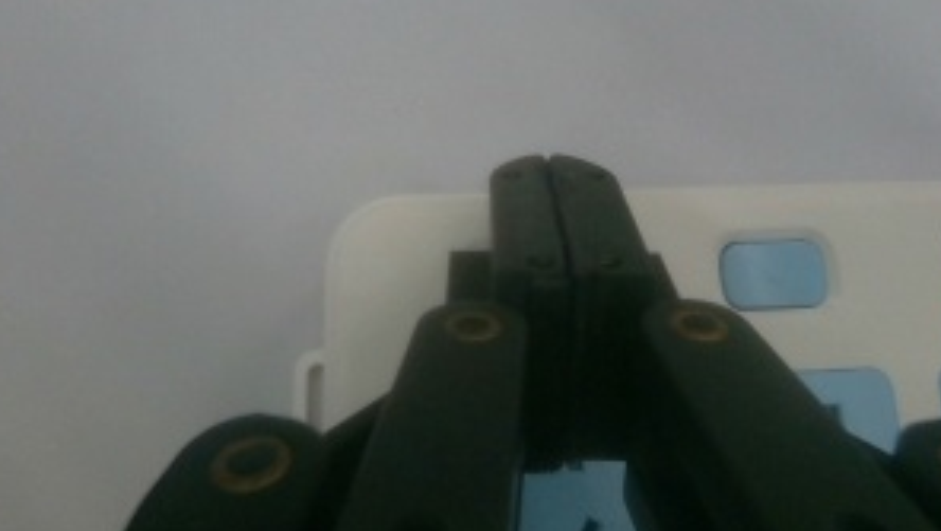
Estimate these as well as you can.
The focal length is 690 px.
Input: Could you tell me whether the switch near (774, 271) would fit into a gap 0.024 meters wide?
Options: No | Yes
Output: Yes
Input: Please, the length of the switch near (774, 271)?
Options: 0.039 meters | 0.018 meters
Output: 0.018 meters
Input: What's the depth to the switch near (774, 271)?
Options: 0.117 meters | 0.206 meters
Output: 0.117 meters
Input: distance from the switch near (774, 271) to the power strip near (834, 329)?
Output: 0.013 meters
